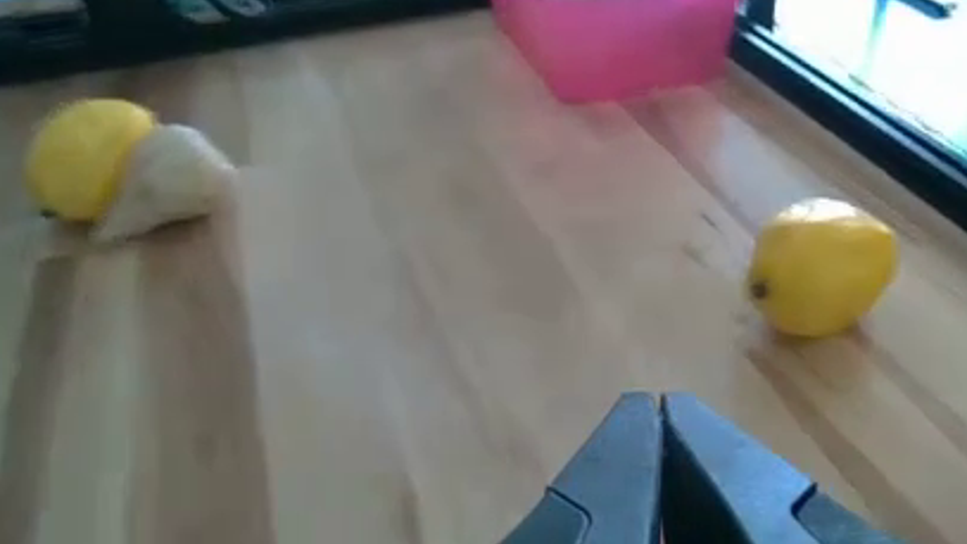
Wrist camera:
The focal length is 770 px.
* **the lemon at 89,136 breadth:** 1.8 inches.
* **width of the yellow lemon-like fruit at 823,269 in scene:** 2.2 inches.
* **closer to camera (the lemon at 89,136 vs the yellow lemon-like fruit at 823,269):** The yellow lemon-like fruit.
